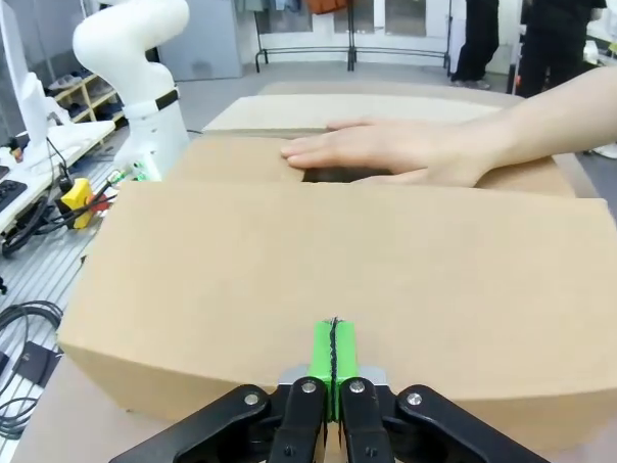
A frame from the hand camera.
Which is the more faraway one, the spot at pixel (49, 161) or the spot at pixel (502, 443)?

My answer is the spot at pixel (49, 161).

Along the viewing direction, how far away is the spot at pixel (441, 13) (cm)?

I'd say 318.6 centimeters.

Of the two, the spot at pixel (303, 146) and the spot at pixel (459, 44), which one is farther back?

It's the spot at pixel (459, 44).

